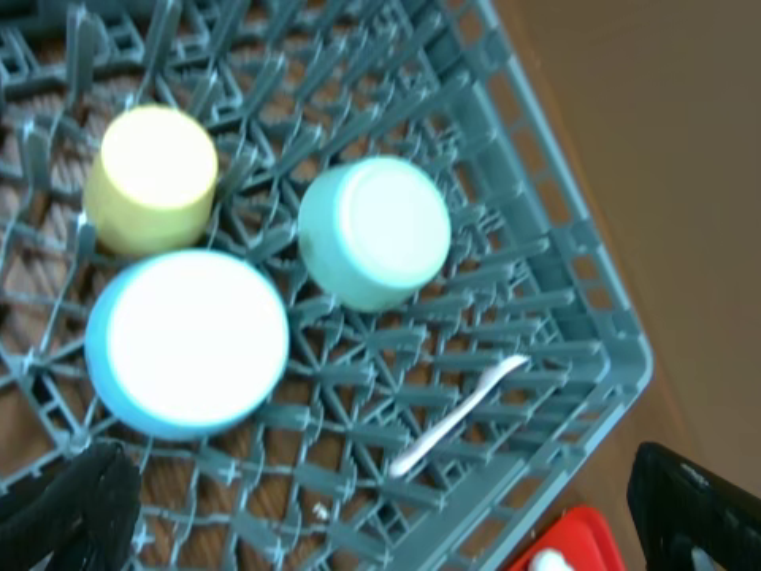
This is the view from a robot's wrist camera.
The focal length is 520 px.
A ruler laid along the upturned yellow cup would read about 9 centimetres.
